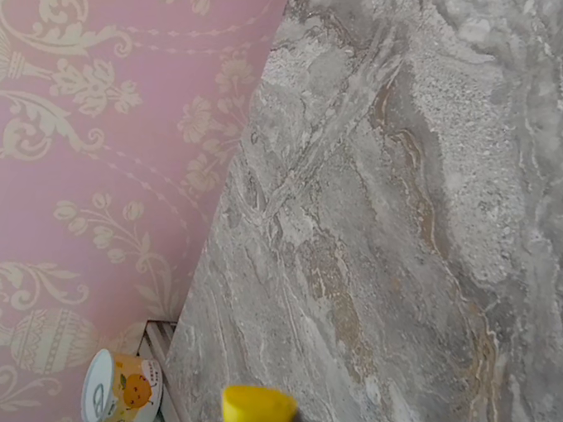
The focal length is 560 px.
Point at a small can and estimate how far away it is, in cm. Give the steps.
Pixel: (122, 390)
Edge pixels: (84, 385), (161, 397)
Size in pixels = √((161 − 84)² + (397 − 385)²) = 78 px
True size ≈ 8.8 cm
Depth = focal length × true size ÷ size in pixels = 560 × 8.8 ÷ 78 = 63.2 cm
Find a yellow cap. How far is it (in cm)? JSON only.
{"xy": [260, 411], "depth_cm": 9.1}
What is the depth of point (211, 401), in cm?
52.7
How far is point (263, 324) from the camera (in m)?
0.484
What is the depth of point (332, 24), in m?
0.496
